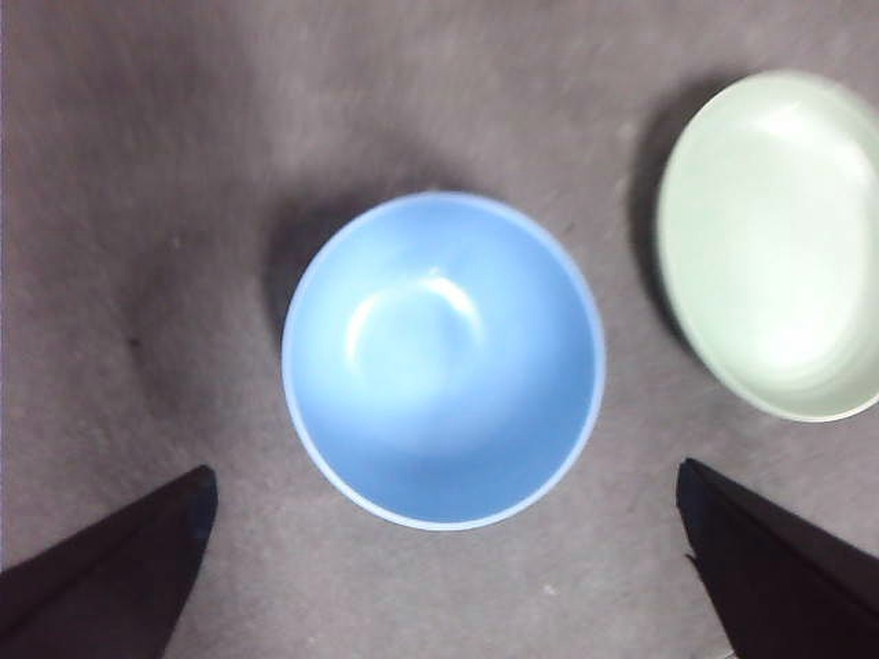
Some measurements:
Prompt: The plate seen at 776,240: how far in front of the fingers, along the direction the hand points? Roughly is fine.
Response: around 10 inches

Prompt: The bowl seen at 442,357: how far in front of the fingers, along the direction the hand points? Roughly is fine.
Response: around 7 inches

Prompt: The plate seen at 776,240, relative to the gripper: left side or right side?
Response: right

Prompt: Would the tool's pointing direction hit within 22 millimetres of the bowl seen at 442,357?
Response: no

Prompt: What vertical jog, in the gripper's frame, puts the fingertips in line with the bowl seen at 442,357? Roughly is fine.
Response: down 2 inches

